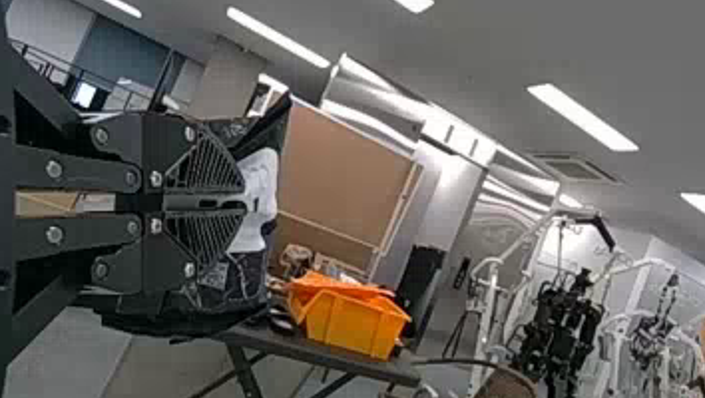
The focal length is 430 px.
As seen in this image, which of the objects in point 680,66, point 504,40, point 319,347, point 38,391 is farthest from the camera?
point 504,40

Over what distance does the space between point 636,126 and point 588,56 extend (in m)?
1.055

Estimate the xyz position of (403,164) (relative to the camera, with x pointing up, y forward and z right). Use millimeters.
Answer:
(326, 4022, 478)

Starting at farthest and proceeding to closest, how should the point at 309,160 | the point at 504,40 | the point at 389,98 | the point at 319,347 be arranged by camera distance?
the point at 389,98 > the point at 309,160 > the point at 504,40 > the point at 319,347

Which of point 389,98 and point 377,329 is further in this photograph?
point 389,98

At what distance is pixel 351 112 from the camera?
4.560 m

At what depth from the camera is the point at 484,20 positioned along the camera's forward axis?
10.254 ft

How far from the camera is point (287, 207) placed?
3628 mm

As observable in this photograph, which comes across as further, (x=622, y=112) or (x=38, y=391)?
(x=622, y=112)

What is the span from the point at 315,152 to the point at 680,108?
9.415 feet

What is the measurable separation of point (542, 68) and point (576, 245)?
7.461 ft

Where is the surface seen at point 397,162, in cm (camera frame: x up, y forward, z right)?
(34.2, 399.7, 42.0)

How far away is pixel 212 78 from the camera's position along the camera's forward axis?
6.200m

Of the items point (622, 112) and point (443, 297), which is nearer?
point (622, 112)

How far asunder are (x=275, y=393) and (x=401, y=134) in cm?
323.6

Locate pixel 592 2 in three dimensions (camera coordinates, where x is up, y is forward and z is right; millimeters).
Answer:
(1200, 2546, 1465)

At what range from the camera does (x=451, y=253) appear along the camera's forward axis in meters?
5.132

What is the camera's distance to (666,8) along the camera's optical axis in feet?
7.739

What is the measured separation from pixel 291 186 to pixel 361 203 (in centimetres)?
65.6

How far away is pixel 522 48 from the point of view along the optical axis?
3250 mm

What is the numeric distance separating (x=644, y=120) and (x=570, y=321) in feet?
6.365

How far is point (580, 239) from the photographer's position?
15.500ft

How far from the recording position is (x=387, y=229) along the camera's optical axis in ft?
13.136
